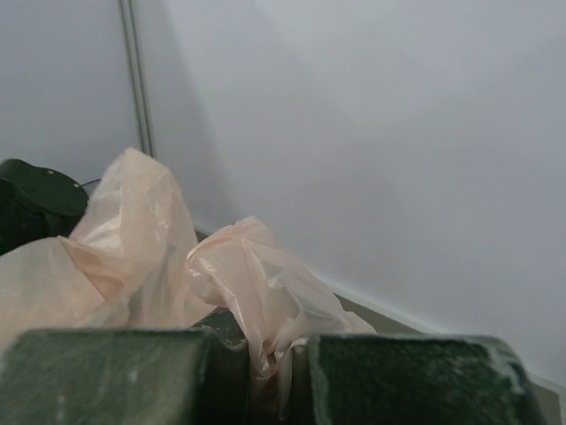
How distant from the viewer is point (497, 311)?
0.709 m

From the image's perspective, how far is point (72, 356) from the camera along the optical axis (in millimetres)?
32

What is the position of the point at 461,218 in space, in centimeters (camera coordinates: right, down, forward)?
(34.5, 0.5, 66.7)

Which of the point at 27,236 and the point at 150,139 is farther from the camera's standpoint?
the point at 150,139

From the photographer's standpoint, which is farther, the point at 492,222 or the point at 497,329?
the point at 497,329

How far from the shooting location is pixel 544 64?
0.509 meters

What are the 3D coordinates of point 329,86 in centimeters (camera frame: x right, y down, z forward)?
(9.3, -25.8, 69.0)

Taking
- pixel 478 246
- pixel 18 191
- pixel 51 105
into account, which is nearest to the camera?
pixel 18 191

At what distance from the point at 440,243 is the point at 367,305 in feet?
0.805

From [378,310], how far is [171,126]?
73.5 centimetres

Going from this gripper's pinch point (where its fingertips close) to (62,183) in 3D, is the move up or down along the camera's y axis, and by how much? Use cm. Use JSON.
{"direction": "up", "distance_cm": 4.7}

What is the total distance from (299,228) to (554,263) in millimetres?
525

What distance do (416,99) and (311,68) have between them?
0.701ft

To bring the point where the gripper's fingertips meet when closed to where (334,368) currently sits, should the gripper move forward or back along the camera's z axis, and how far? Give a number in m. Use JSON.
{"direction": "back", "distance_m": 0.118}

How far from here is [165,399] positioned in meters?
0.030

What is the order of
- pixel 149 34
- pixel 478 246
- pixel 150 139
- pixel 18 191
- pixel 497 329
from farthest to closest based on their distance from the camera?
1. pixel 150 139
2. pixel 149 34
3. pixel 497 329
4. pixel 478 246
5. pixel 18 191

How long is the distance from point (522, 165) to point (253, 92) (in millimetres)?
549

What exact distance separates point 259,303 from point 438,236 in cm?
69.5

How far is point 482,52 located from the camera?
54.0cm

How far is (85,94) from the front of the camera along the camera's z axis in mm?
837

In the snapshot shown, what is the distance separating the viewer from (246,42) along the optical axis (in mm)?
740

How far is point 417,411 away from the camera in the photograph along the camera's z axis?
0.096 ft

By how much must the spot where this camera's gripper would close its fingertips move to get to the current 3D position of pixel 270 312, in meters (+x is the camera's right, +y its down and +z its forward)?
(0.000, 0.004, -0.062)

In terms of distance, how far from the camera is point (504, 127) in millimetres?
567

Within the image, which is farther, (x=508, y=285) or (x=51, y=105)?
(x=51, y=105)

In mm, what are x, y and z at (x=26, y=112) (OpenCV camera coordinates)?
(-557, -223, 745)

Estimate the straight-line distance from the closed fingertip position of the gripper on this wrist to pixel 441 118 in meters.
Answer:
0.576
